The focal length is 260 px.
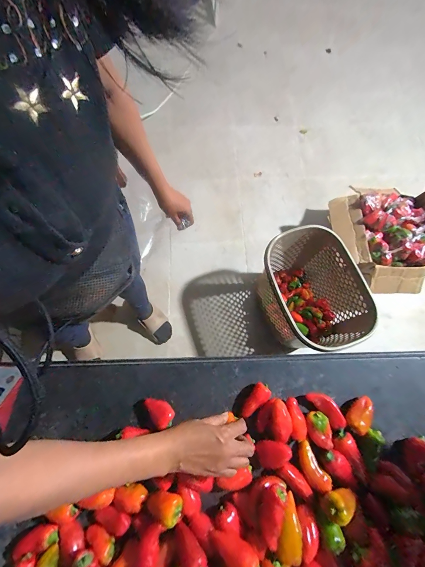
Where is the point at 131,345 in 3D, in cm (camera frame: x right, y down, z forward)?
(-38.8, 29.5, 123.9)

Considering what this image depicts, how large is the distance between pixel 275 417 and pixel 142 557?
0.910 ft

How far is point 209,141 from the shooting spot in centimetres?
161.1

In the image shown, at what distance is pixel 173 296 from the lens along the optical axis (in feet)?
4.244

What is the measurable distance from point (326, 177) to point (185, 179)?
0.803 metres

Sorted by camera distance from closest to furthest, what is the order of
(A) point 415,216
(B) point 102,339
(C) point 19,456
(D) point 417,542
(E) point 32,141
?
(E) point 32,141 → (C) point 19,456 → (D) point 417,542 → (A) point 415,216 → (B) point 102,339

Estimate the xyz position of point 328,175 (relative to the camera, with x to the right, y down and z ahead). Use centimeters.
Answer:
(65.0, -60.5, 145.6)

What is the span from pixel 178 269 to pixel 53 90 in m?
1.162

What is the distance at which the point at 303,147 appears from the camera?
5.214 ft

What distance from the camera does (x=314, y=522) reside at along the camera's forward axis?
0.413m

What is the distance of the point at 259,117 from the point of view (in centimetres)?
162.1

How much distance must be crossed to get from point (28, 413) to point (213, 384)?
1.060 ft

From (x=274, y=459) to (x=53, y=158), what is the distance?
0.503 meters

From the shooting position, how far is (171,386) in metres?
0.507

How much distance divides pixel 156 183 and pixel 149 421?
0.480m

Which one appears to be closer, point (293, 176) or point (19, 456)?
point (19, 456)

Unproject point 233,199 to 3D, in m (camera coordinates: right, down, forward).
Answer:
(0.119, -0.482, 1.486)

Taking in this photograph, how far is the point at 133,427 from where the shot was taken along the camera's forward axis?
0.474 metres

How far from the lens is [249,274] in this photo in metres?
1.329

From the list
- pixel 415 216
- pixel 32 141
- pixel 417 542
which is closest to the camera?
pixel 32 141

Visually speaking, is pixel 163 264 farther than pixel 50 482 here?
Yes

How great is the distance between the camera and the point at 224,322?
4.164 feet
